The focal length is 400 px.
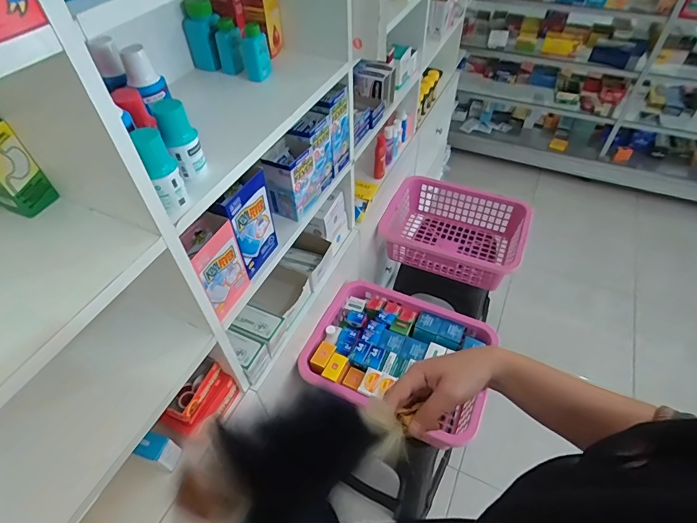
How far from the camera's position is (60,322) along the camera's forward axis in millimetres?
388

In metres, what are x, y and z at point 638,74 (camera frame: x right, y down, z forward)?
(1.403, -0.902, 1.948)

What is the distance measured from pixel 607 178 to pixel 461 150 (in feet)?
2.484

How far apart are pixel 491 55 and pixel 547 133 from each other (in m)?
0.550

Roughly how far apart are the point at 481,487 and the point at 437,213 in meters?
0.885

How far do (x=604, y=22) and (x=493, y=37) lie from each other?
1.624ft

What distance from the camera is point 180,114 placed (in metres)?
0.475

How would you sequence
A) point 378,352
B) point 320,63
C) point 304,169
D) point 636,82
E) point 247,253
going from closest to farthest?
point 247,253, point 304,169, point 320,63, point 378,352, point 636,82

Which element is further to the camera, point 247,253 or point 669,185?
point 669,185

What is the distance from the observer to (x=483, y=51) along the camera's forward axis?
83.27 inches

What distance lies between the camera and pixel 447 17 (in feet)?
4.399

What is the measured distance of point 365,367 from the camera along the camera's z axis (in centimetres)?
91.9

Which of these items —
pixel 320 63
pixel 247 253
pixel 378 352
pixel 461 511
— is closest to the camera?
pixel 247 253

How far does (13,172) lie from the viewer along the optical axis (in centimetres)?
44.5

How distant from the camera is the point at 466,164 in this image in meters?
2.290

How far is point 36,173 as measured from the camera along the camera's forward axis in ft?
1.530

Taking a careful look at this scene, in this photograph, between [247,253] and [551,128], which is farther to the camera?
[551,128]

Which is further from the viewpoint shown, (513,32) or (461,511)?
(513,32)

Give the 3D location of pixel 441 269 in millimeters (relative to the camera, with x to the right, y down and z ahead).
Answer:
(284, 25, 1229)

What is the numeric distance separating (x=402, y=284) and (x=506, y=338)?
112.3 cm

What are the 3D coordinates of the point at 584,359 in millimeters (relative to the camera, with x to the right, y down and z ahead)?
(1229, 510, 2100)

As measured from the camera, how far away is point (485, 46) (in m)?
2.091

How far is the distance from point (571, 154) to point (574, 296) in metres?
0.751
